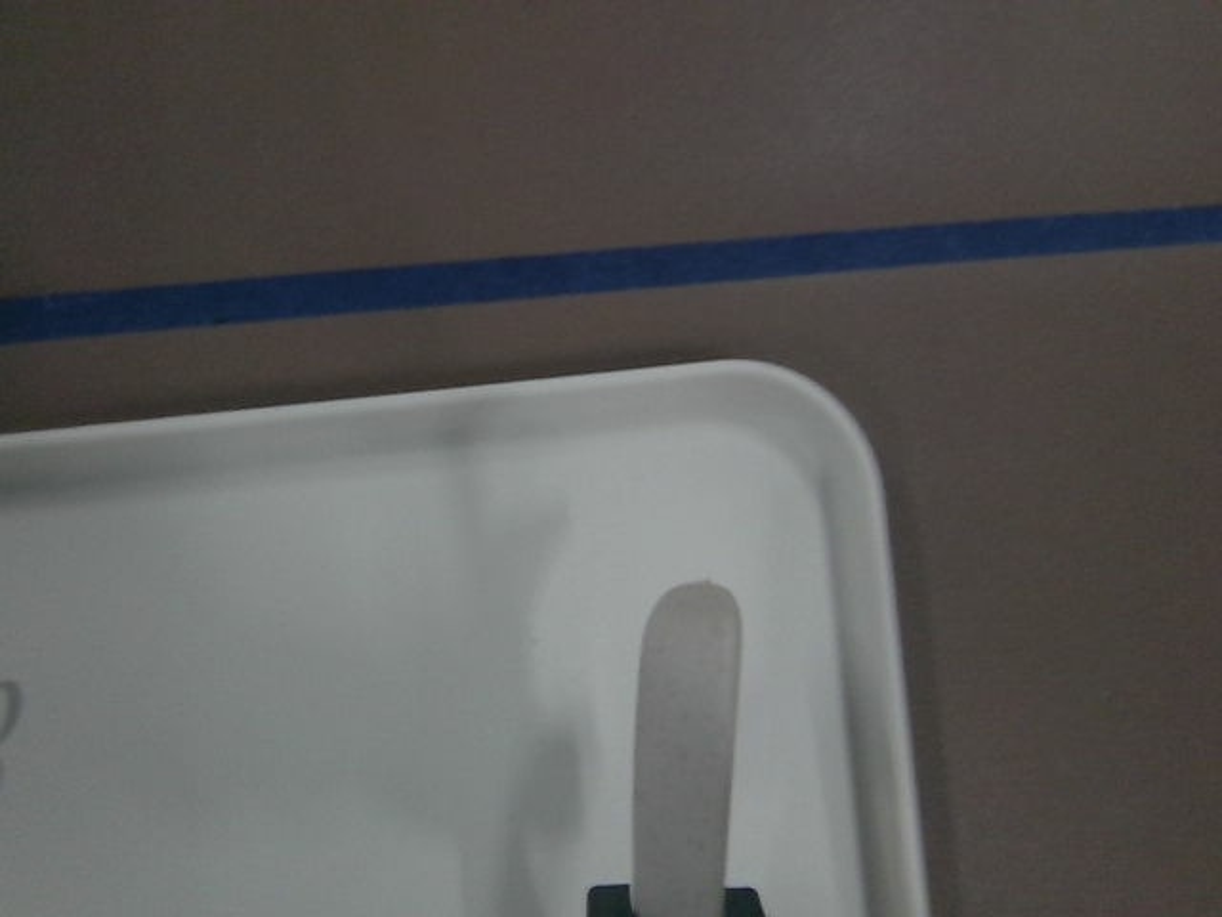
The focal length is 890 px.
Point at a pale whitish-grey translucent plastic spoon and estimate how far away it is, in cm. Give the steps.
Pixel: (694, 631)
Opposite edges: (636, 747), (731, 753)
Size in the image = sqrt((731 - 636)^2 + (753 - 747)^2) = 95 px
Physical size ≈ 1.2 cm
Distance = focal length * physical size / size in the image = 890 * 1.2 / 95 = 11.2 cm
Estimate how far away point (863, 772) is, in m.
0.200
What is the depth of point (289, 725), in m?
0.187
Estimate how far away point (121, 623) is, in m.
0.185
